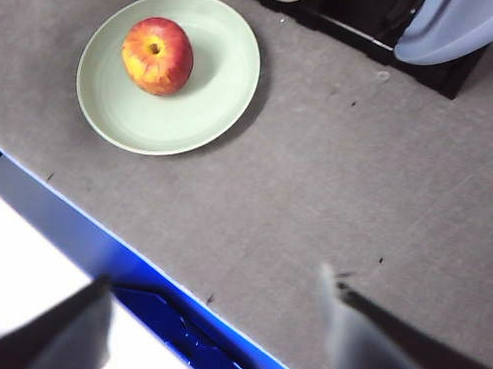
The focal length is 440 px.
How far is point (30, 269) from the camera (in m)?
0.452
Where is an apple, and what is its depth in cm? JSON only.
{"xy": [157, 55], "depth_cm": 43.9}
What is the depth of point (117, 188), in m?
0.469
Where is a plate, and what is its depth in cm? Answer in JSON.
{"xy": [145, 123], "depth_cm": 48.4}
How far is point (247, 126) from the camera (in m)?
0.475
